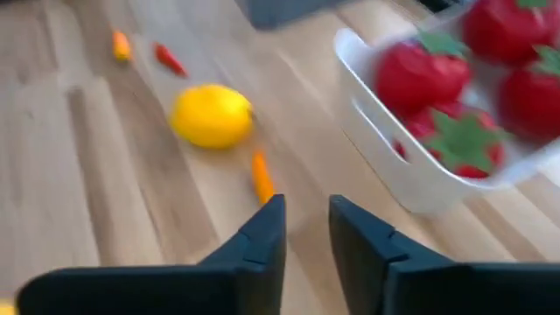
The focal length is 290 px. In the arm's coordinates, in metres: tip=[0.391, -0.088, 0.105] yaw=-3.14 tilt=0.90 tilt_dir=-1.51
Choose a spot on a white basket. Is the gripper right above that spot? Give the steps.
White basket: at (426, 188)
Where the gripper would land: (311, 263)
Offset right in the picture ~ 0.073 m
Offset up in the picture ~ 0.034 m
Picture right, in the arm's axes = (cos(yaw), sin(yaw)) = (cos(-3.14), sin(-3.14)) = (-1.000, -0.002)
Picture up, in the arm's axes = (-sin(yaw), cos(yaw)) = (0.002, -1.000)
Move = offset right * picture right + offset up * picture up = 0.073 * (-1.000, -0.002) + 0.034 * (0.002, -1.000) = (-0.073, -0.034) m
New position = tip + move = (0.391, -0.088) + (-0.073, -0.034) = (0.318, -0.122) m
Distance to move = sqrt((-0.073)**2 + (-0.034)**2) = 0.081 m
Lined up (within 0.02 m)? 0.081 >= 0.02, so no
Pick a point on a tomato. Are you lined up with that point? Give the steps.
Tomato: at (423, 78)
Where the gripper would land: (311, 263)
Offset right in the picture ~ 0.084 m
Offset up in the picture ~ 0.112 m
Picture right, in the arm's axes = (cos(yaw), sin(yaw)) = (cos(-3.14), sin(-3.14)) = (-1.000, -0.002)
Picture up, in the arm's axes = (-sin(yaw), cos(yaw)) = (0.002, -1.000)
Move = offset right * picture right + offset up * picture up = 0.084 * (-1.000, -0.002) + 0.112 * (0.002, -1.000) = (-0.084, -0.112) m
New position = tip + move = (0.391, -0.088) + (-0.084, -0.112) = (0.307, -0.200) m
Distance to move = sqrt((-0.084)**2 + (-0.112)**2) = 0.140 m
Lined up (within 0.02 m)? 0.140 >= 0.02, so no
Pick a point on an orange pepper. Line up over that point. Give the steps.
Orange pepper: at (261, 176)
Where the gripper would land: (311, 263)
Offset right in the picture ~ -0.038 m
Offset up in the picture ~ 0.065 m
Picture right, in the arm's axes = (cos(yaw), sin(yaw)) = (cos(-3.14), sin(-3.14)) = (-1.000, -0.002)
Picture up, in the arm's axes = (-sin(yaw), cos(yaw)) = (0.002, -1.000)
Move = offset right * picture right + offset up * picture up = -0.038 * (-1.000, -0.002) + 0.065 * (0.002, -1.000) = (0.038, -0.065) m
New position = tip + move = (0.391, -0.088) + (0.038, -0.065) = (0.429, -0.153) m
Distance to move = sqrt(0.038**2 + (-0.065)**2) = 0.075 m
Lined up before moving (within 0.02 m)? 0.075 >= 0.02, so no
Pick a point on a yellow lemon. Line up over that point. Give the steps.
Yellow lemon: at (211, 119)
Where the gripper would land: (311, 263)
Offset right in the picture ~ -0.075 m
Offset up in the picture ~ 0.101 m
Picture right, in the arm's axes = (cos(yaw), sin(yaw)) = (cos(-3.14), sin(-3.14)) = (-1.000, -0.002)
Picture up, in the arm's axes = (-sin(yaw), cos(yaw)) = (0.002, -1.000)
Move = offset right * picture right + offset up * picture up = -0.075 * (-1.000, -0.002) + 0.101 * (0.002, -1.000) = (0.075, -0.101) m
New position = tip + move = (0.391, -0.088) + (0.075, -0.101) = (0.466, -0.189) m
Distance to move = sqrt(0.075**2 + (-0.101)**2) = 0.126 m
Lined up before moving (within 0.02 m)? 0.126 >= 0.02, so no
